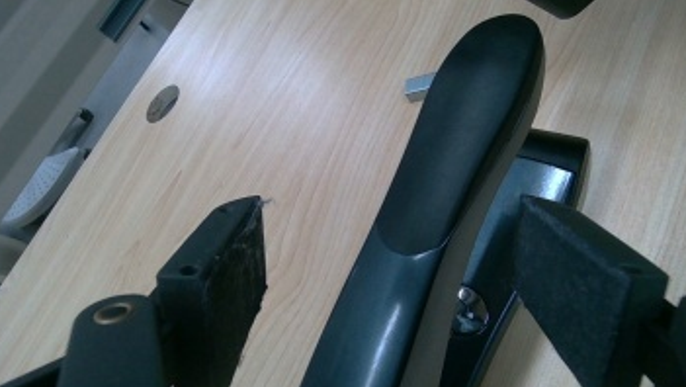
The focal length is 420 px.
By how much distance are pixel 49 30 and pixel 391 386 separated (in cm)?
148.2

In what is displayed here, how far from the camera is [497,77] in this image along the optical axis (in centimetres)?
14.1

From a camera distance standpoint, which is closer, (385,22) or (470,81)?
(470,81)

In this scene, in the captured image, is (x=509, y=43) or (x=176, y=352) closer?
(x=176, y=352)

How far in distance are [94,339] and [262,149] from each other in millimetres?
289

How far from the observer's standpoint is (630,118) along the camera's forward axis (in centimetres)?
21.3

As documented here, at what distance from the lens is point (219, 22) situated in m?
0.482

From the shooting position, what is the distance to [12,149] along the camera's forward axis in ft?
3.977

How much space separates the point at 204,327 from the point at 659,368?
0.070m

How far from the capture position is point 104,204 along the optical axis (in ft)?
1.390

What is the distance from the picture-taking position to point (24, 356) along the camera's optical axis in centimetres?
37.5

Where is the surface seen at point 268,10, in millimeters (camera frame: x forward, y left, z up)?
(438, 76, 188)

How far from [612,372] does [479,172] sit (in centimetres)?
7.5

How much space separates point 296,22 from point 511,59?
0.303 metres

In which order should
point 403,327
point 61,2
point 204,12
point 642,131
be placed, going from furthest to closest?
1. point 61,2
2. point 204,12
3. point 642,131
4. point 403,327

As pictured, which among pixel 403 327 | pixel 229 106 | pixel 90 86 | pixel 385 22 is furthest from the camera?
pixel 90 86

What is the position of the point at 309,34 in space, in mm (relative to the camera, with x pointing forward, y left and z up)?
(383, 30, 143)

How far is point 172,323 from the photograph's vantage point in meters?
0.070

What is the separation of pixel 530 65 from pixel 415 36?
191 millimetres

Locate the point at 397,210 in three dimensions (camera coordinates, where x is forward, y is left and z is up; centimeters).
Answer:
(14.1, -1.8, -0.6)

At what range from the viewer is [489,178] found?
0.139m

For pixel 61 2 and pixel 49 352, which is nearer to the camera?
pixel 49 352

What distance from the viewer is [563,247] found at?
8.1cm
